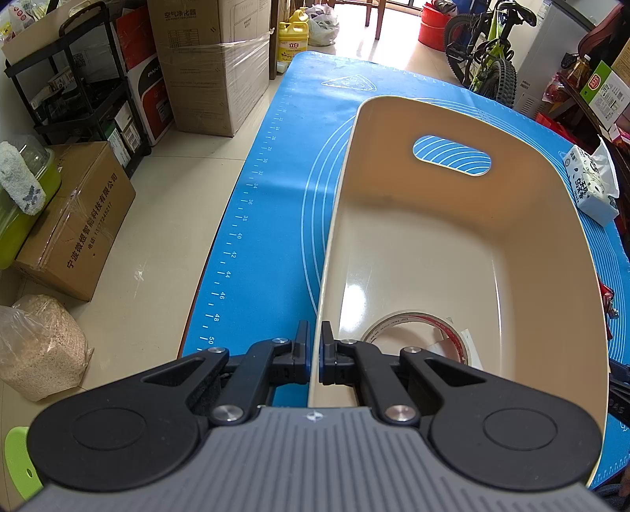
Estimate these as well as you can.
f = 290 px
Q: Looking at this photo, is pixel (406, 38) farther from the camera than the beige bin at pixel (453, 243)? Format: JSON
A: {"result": true}
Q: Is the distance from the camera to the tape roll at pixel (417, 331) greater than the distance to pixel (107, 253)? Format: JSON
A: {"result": false}
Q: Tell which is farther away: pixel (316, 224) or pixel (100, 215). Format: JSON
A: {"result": "pixel (100, 215)"}
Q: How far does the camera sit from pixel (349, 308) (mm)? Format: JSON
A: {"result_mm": 239}
